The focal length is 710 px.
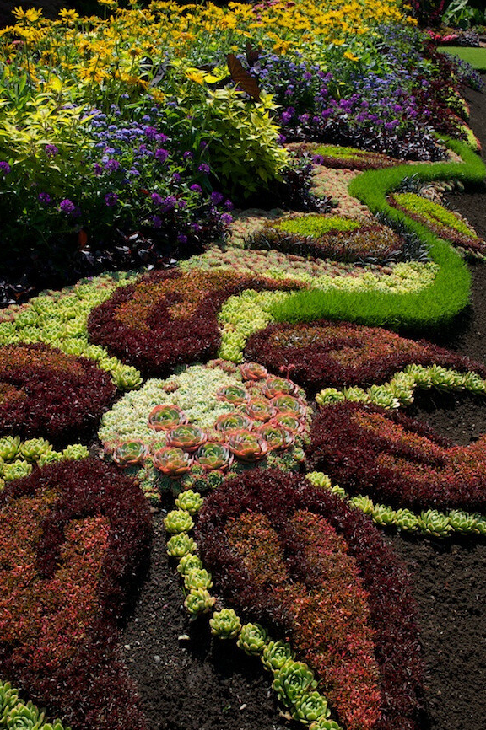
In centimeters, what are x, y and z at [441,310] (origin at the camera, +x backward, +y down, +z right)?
(-483, -37, 134)

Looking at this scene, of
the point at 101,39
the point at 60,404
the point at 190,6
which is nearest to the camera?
the point at 60,404

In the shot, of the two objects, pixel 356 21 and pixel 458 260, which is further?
pixel 356 21

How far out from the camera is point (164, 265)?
16.8 feet

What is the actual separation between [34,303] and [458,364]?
2655 mm

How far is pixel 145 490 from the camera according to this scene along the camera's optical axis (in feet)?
10.2

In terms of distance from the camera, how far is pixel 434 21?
58.2 ft

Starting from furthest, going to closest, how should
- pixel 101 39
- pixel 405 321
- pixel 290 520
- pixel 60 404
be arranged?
pixel 101 39 > pixel 405 321 > pixel 60 404 > pixel 290 520

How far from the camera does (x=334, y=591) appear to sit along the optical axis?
267cm

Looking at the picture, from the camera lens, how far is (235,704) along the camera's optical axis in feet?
7.73

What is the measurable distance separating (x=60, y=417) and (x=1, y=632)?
3.99 ft

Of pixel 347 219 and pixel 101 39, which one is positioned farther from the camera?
pixel 101 39

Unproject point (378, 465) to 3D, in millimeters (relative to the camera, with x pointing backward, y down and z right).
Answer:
(-3307, 468, 628)

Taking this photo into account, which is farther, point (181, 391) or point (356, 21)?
point (356, 21)

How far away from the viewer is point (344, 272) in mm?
5459

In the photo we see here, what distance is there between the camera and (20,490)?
2995 mm

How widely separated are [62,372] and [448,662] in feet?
7.62

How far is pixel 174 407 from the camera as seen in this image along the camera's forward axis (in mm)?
3525

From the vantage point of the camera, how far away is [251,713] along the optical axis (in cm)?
233

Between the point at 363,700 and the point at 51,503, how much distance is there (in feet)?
4.69

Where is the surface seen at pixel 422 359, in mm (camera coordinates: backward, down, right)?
(-4230, -32, 1063)

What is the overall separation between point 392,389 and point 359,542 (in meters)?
1.26

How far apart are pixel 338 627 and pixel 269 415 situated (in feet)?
4.05
